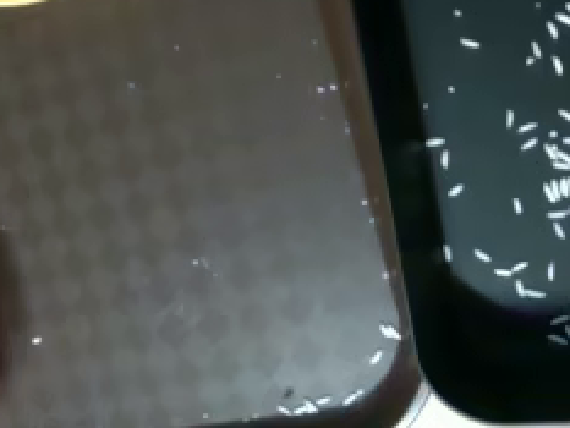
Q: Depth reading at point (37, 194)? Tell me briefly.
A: 12.9in from the camera.
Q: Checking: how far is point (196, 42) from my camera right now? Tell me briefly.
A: About 11.6in.
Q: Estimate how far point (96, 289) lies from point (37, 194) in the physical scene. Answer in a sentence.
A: It comes to 1.8in.
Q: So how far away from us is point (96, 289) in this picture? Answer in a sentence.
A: That's 13.0in.
